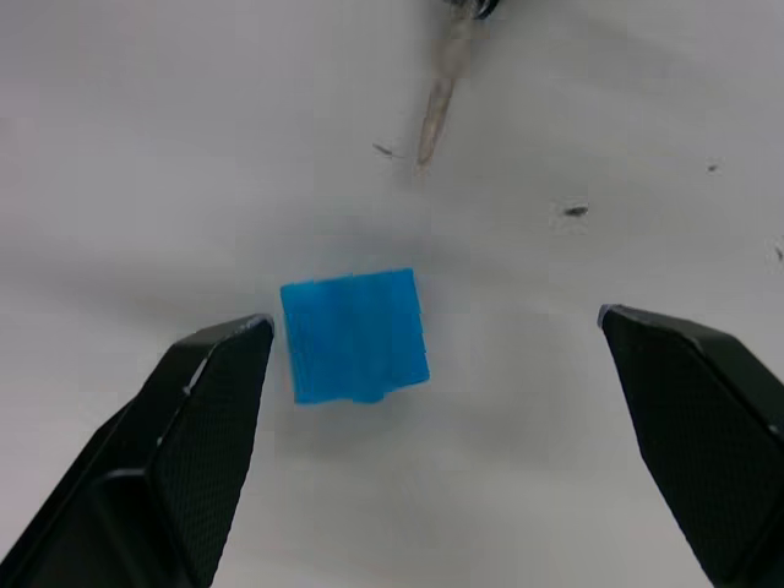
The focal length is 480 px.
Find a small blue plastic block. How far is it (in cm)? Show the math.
Location: (355, 325)
Edges: (347, 277), (365, 402)
Apparent span = sqrt((365 - 347)^2 + (402 - 277)^2) = 126 px
True span ≈ 2.9 cm
Distance = focal length * true span / apparent span = 480 * 2.9 / 126 = 11.0 cm
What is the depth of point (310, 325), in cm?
11.0
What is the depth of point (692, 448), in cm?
7.1
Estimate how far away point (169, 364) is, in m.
0.069
